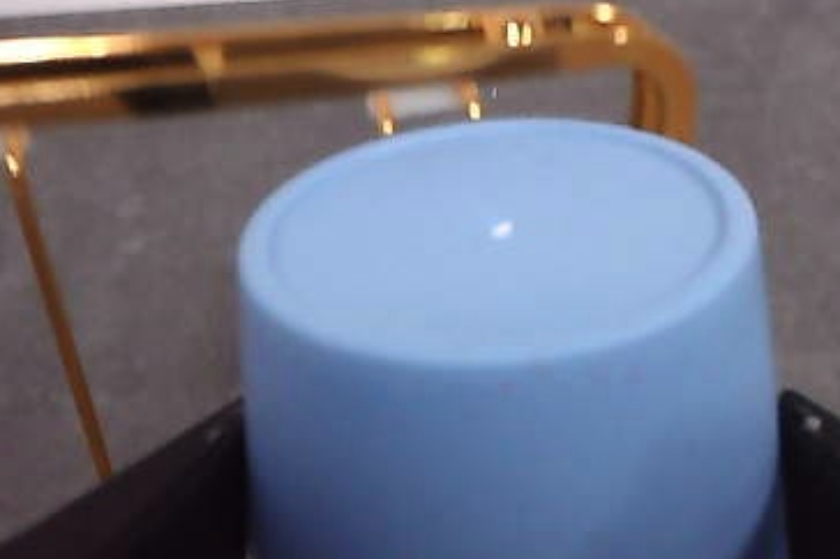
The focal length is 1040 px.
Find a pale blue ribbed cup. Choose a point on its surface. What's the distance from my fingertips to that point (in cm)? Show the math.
Where the fingertips would meet: pixel (515, 430), depth ~ 13.3 cm
Pale blue ribbed cup: pixel (511, 377), depth ~ 9.2 cm
Ahead = object depth - fingertip depth = 9.2 - 13.3 = -4.1 cm
Right of the fingertips ~ 0.0 cm
Down from the fingertips ~ -1.3 cm
Total distance = sqrt(ahead**2 + right**2 + down**2) = sqrt((-4.1)**2 + 0.0**2 + (-1.3)**2) = 4.3 cm
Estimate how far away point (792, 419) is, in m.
0.123
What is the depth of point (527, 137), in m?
0.125
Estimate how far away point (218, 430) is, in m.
0.119
